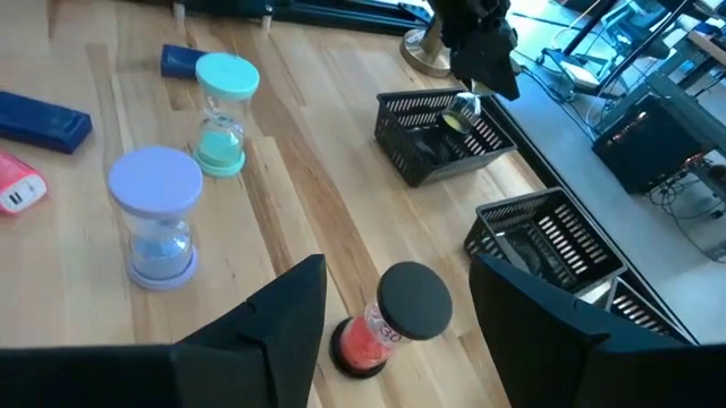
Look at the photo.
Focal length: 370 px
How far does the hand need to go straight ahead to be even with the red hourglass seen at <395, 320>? 67 mm
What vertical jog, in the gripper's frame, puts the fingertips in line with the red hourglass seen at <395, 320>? down 73 mm
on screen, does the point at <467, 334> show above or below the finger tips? below
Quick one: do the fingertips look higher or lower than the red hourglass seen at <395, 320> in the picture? higher
